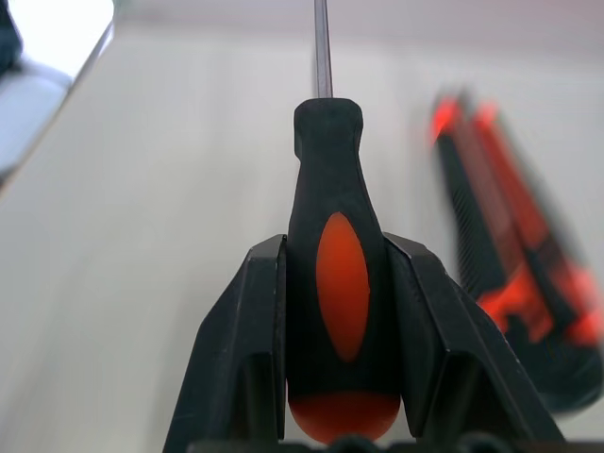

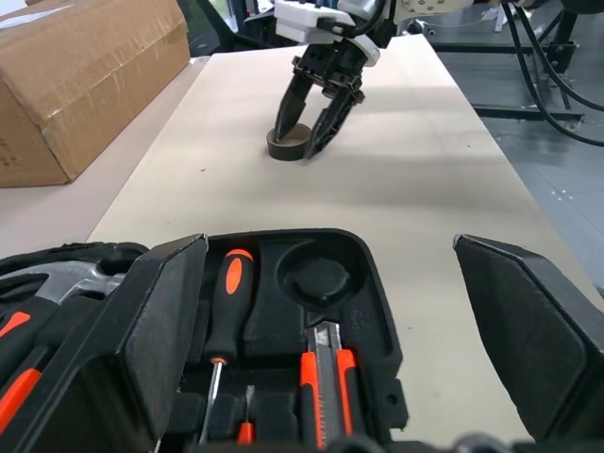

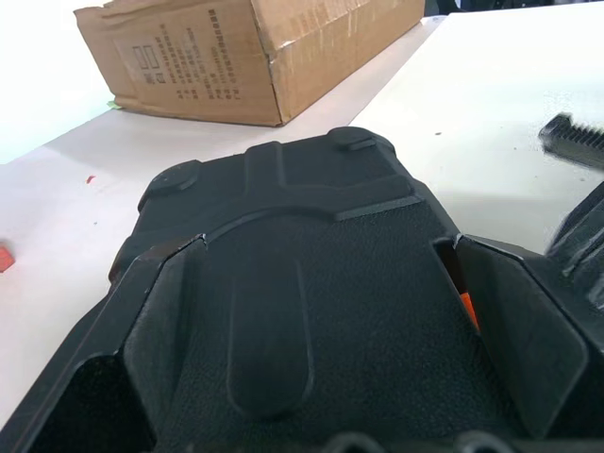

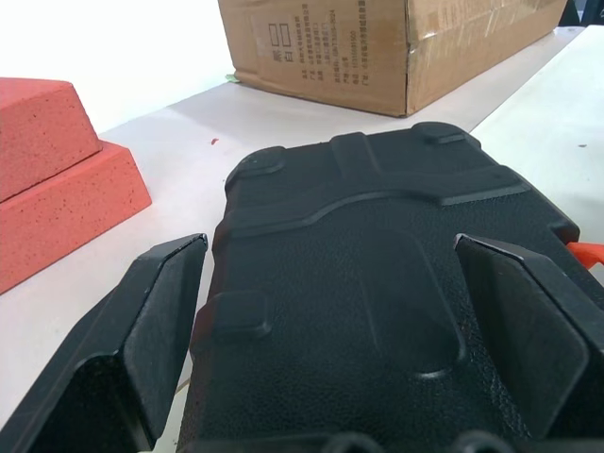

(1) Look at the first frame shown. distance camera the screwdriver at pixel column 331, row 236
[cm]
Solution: 7.8 centimetres
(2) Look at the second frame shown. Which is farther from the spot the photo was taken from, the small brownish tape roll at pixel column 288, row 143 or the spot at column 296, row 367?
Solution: The small brownish tape roll at pixel column 288, row 143
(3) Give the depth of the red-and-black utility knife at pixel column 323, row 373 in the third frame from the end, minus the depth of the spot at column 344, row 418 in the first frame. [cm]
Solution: 11.3 centimetres
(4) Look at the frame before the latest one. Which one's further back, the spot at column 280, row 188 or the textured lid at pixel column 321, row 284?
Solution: The spot at column 280, row 188
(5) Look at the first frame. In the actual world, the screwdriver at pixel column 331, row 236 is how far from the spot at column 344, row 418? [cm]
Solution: 3.5 centimetres
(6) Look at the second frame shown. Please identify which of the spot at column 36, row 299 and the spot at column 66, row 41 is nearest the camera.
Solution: The spot at column 36, row 299
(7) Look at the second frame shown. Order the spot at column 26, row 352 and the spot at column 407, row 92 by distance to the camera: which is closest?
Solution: The spot at column 26, row 352
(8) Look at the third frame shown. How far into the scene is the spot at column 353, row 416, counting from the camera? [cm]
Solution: 7.8 centimetres
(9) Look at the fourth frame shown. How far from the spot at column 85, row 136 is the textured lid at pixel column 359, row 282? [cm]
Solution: 21.6 centimetres
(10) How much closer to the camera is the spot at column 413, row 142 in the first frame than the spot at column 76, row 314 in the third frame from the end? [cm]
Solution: 3.7 centimetres
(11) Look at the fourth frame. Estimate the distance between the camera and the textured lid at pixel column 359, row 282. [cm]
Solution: 11.9 centimetres
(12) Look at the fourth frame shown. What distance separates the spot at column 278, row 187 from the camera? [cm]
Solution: 17.1 centimetres
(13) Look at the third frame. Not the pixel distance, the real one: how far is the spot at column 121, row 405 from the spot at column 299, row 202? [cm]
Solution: 9.3 centimetres
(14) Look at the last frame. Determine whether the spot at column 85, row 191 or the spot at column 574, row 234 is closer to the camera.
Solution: The spot at column 574, row 234
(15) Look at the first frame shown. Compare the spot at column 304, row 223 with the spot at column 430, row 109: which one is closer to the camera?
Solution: The spot at column 304, row 223
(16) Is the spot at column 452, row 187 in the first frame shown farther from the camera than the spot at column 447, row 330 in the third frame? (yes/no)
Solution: Yes
